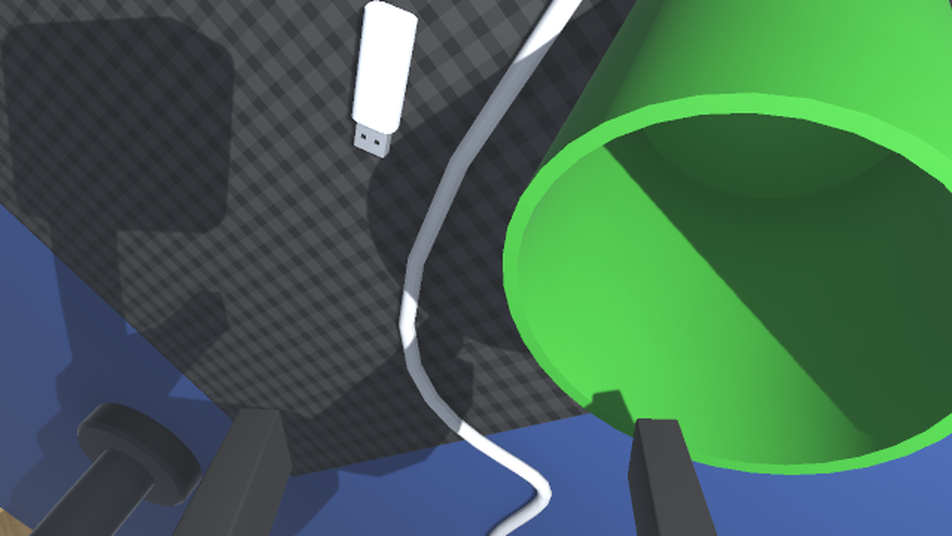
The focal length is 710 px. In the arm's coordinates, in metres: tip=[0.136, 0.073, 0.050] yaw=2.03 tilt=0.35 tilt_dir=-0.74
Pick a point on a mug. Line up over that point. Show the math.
Mug: at (753, 233)
Where the gripper would land: (607, 135)
Offset right in the image ≈ 0.047 m
Offset up in the image ≈ -0.010 m
Image right, in the arm's axes = (cos(yaw), sin(yaw)) = (cos(2.03), sin(2.03)) = (-0.443, 0.896)
Image up, in the arm's axes = (-sin(yaw), cos(yaw)) = (-0.896, -0.443)
Move = offset right · image right + offset up · image up = 0.047 · (-0.443, 0.896) + (-0.010) · (-0.896, -0.443) = (-0.012, 0.047) m
Goal = tip + move = (0.136, 0.073) + (-0.012, 0.047) = (0.124, 0.120) m
Length of the move = √((-0.012)² + 0.047²) = 0.049 m
Lined up already (within 0.02 m)? 0.049 ≥ 0.02, so no
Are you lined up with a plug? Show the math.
Plug: at (381, 75)
Where the gripper would land: (607, 135)
Offset right in the image ≈ -0.074 m
Offset up in the image ≈ 0.013 m
Image right, in the arm's axes = (cos(yaw), sin(yaw)) = (cos(2.03), sin(2.03)) = (-0.443, 0.896)
Image up, in the arm's axes = (-sin(yaw), cos(yaw)) = (-0.896, -0.443)
Move = offset right · image right + offset up · image up = -0.074 · (-0.443, 0.896) + 0.013 · (-0.896, -0.443) = (0.021, -0.072) m
Goal = tip + move = (0.136, 0.073) + (0.021, -0.072) = (0.157, 0.001) m
Length of the move = √(0.021² + (-0.072)²) = 0.075 m
Lined up (within 0.02 m)? 0.075 ≥ 0.02, so no
